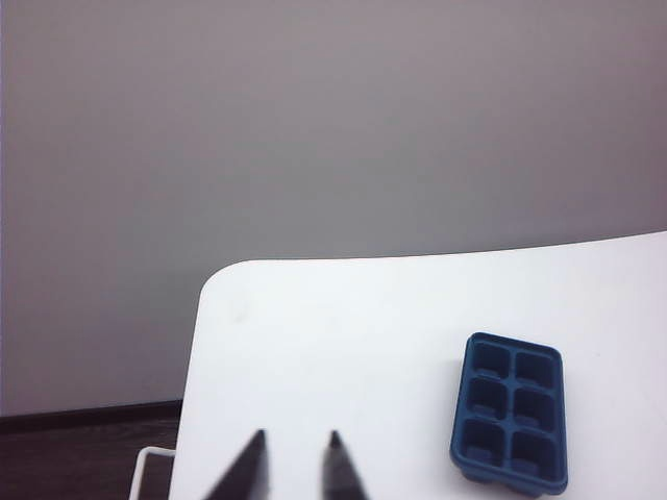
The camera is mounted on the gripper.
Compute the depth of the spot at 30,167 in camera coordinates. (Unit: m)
around 0.698 m
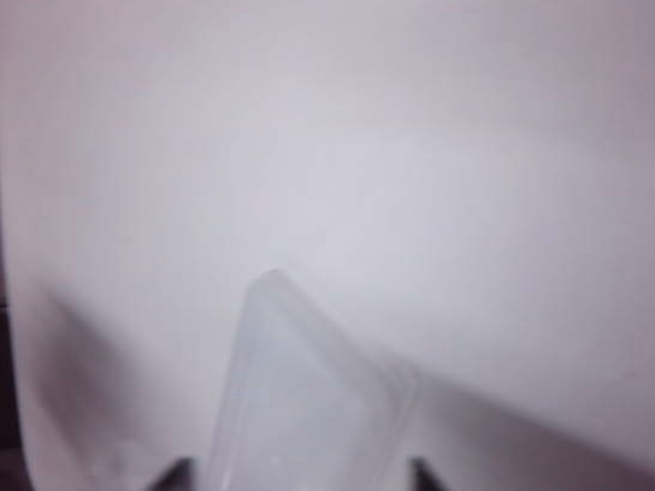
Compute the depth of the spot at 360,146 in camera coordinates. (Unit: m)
around 0.151 m
